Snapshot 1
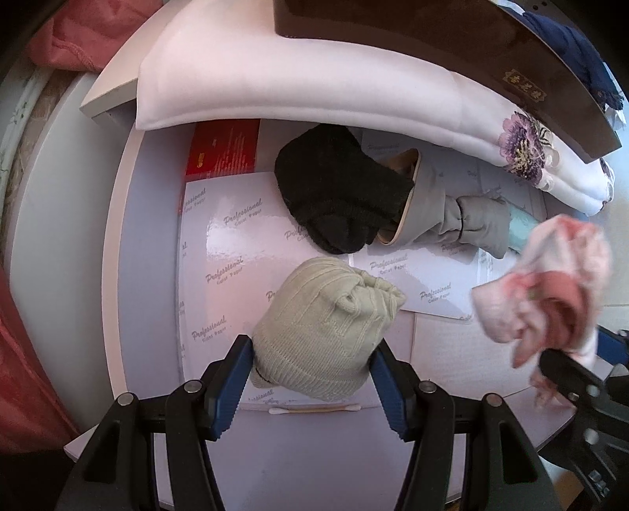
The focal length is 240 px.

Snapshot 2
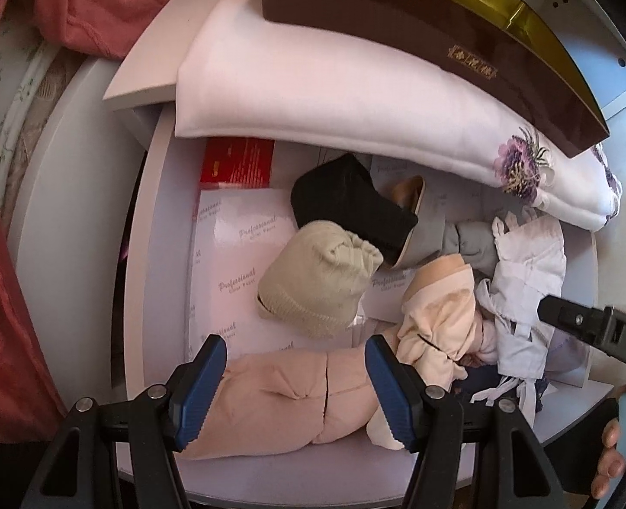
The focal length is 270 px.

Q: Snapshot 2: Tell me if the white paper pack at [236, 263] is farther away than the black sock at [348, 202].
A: yes
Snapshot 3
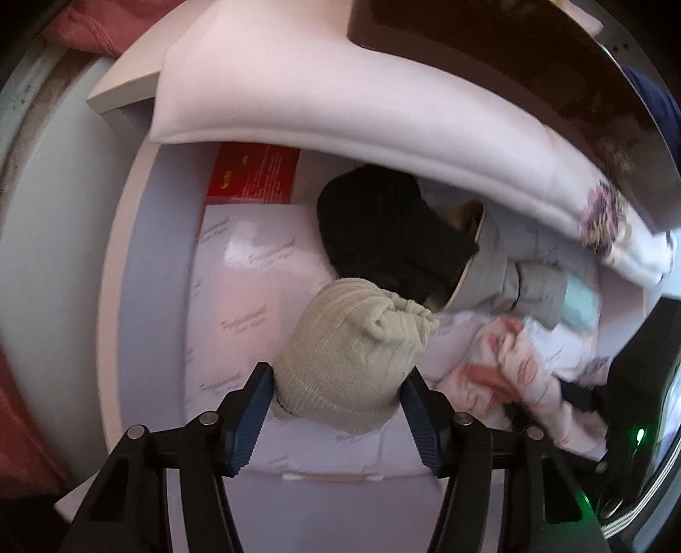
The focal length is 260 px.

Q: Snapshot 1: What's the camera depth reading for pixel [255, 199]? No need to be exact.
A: It's about 21 cm away.
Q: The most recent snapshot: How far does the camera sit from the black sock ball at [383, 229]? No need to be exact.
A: Its depth is about 14 cm.
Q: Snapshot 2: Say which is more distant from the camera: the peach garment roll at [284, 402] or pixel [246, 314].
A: Pixel [246, 314] is deeper.
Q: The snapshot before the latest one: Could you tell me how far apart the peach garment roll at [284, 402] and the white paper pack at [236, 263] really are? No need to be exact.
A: They're about 13 cm apart.
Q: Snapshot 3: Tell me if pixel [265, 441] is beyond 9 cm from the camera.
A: yes
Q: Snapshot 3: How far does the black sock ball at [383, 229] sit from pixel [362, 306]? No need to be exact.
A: About 6 cm apart.
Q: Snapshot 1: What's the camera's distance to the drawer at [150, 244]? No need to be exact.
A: I'd estimate 16 cm.
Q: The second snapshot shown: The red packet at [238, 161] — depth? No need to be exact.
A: It's about 25 cm away.
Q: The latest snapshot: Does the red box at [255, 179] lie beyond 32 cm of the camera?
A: no
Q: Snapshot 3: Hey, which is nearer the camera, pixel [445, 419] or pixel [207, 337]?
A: Pixel [445, 419], I think.
